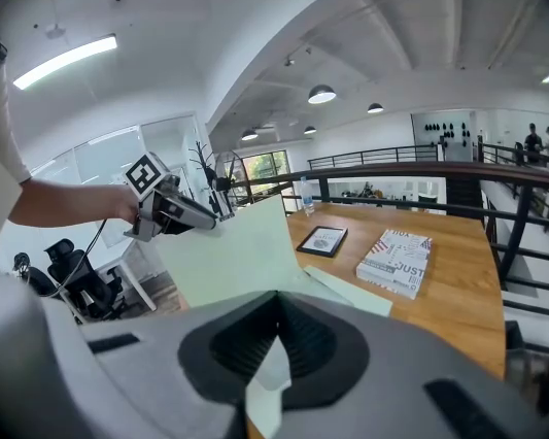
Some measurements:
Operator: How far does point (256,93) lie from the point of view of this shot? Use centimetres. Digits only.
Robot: 389.8
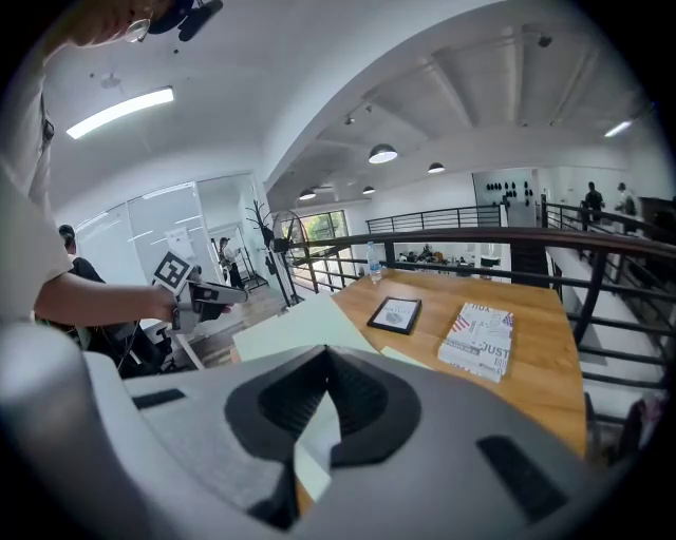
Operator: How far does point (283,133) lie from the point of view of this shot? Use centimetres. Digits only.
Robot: 157.1
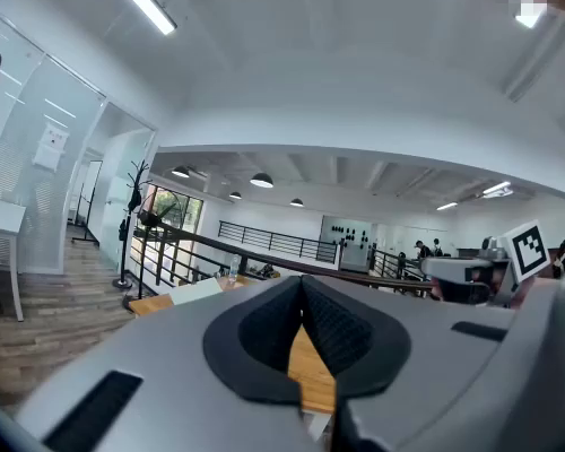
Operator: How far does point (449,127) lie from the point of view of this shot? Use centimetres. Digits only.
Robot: 111.6
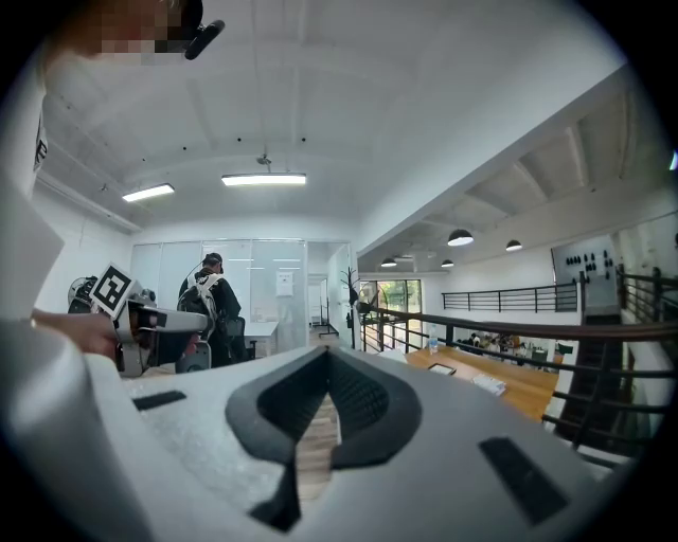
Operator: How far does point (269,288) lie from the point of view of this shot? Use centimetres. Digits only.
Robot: 293.8
